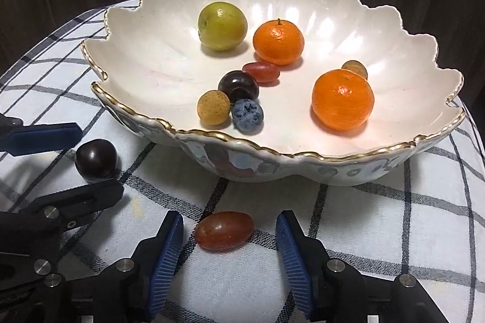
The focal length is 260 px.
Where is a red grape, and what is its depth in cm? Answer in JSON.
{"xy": [224, 230], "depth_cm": 11.8}
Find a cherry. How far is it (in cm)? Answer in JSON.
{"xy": [96, 160], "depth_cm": 13.9}
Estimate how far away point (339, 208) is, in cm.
13.9
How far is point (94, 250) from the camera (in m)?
0.12
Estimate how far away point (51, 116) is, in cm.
18.7
